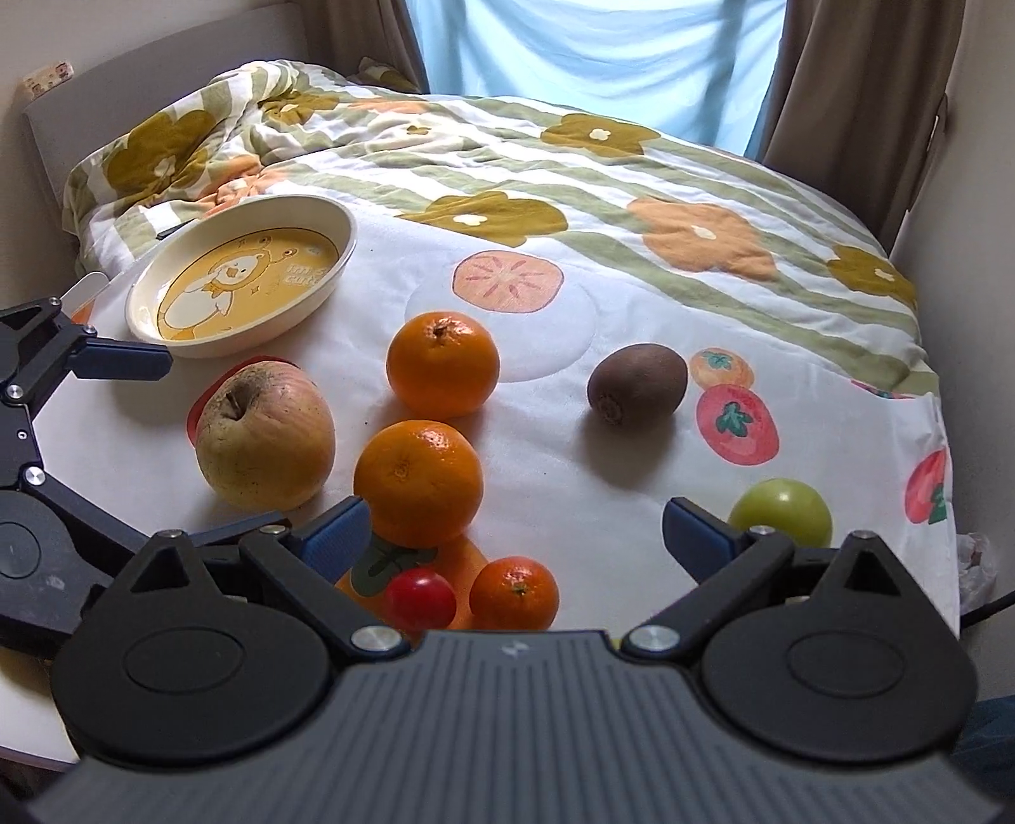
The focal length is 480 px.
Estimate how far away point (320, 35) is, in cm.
130.9
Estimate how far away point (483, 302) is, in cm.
33.1
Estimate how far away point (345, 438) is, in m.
0.250
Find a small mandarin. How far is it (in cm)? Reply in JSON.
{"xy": [514, 593], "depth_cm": 17.5}
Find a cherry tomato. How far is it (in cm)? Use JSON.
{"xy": [421, 599], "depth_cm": 17.5}
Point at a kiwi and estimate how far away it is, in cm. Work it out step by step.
Location: (637, 384)
Endpoints: (615, 351), (661, 417)
Apparent span = sqrt((661 - 615)**2 + (417 - 351)**2) = 80 px
Physical span ~ 4.5 cm
Depth = focal length * physical span / apparent span = 480 * 4.5 / 80 = 27.0 cm
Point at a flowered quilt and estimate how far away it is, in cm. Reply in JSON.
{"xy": [571, 159], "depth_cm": 94.7}
